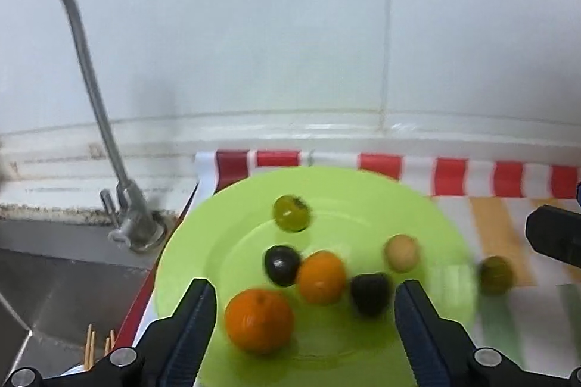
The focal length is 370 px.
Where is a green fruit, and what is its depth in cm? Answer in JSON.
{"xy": [292, 213], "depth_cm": 27.8}
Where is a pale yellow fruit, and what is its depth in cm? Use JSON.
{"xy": [400, 253], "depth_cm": 24.4}
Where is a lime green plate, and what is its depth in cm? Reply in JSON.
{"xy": [357, 384], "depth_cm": 17.9}
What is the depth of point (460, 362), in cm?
7.5
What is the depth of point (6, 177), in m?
0.389
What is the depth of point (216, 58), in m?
0.309
